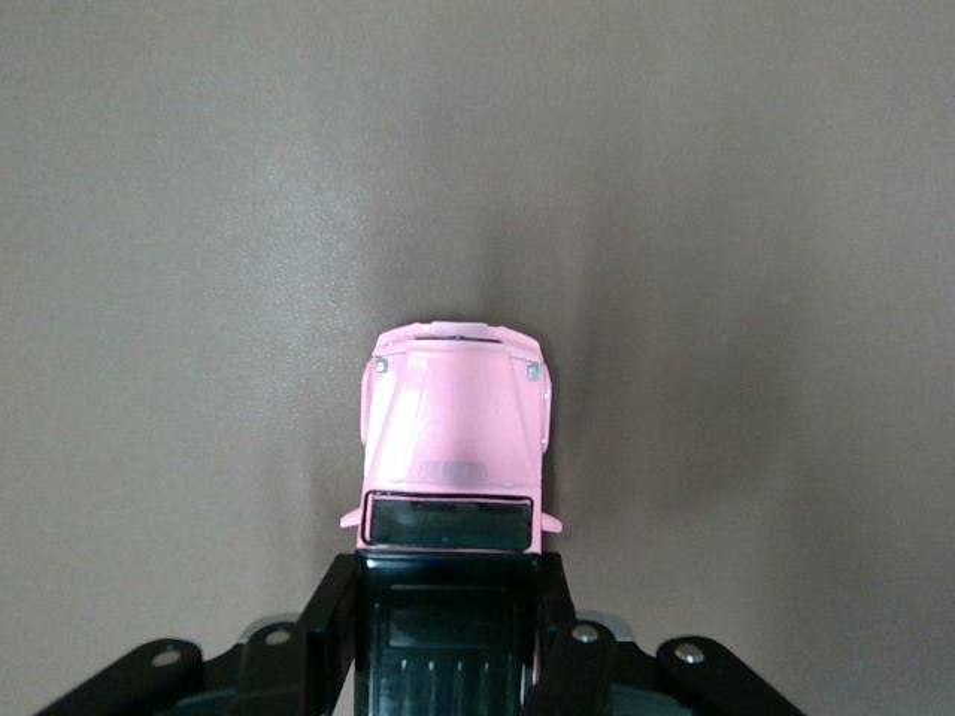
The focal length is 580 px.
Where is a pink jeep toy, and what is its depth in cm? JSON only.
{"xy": [455, 394], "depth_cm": 14.4}
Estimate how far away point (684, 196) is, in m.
0.17
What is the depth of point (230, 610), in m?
0.18
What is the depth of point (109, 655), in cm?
18.0
